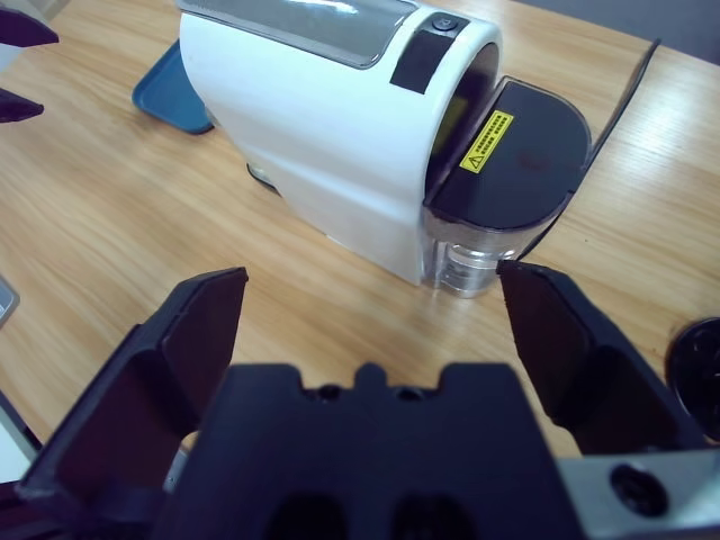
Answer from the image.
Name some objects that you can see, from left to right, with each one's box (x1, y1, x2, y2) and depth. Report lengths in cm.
1. blue tray: [132, 40, 213, 134]; 51.1 cm
2. white coffee machine: [178, 0, 591, 297]; 17.4 cm

